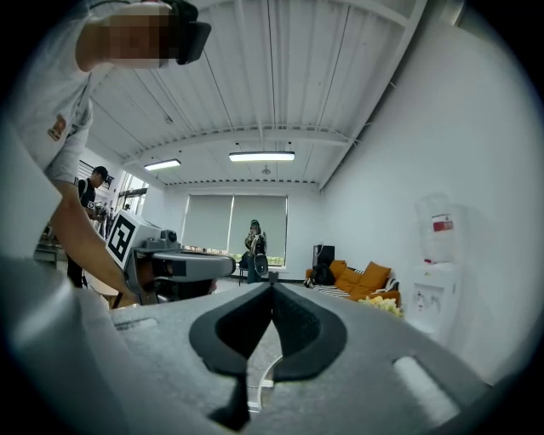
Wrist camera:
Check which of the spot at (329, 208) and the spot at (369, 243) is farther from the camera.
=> spot at (329, 208)
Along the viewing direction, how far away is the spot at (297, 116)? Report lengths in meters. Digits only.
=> 1.76
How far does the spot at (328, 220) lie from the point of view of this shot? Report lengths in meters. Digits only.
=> 3.39
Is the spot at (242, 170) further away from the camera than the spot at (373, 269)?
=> yes
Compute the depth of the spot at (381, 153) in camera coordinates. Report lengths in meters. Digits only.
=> 1.32
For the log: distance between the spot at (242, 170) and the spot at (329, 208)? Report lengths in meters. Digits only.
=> 2.65
